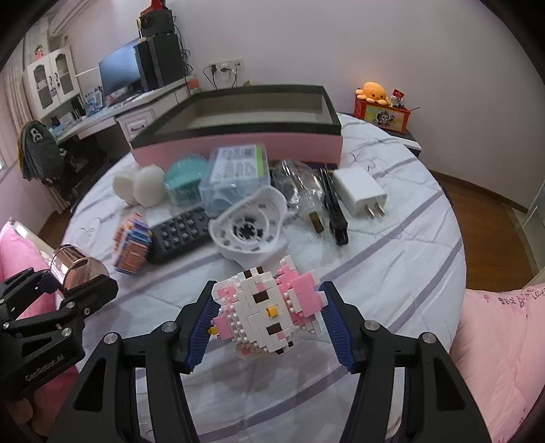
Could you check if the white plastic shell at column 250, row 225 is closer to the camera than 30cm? yep
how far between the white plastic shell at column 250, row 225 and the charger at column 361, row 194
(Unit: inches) about 4.2in
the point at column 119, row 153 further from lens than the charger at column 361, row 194 yep
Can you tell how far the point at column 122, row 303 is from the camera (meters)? about 0.143m
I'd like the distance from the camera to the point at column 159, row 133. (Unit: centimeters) about 29.0cm
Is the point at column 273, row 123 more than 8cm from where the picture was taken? yep
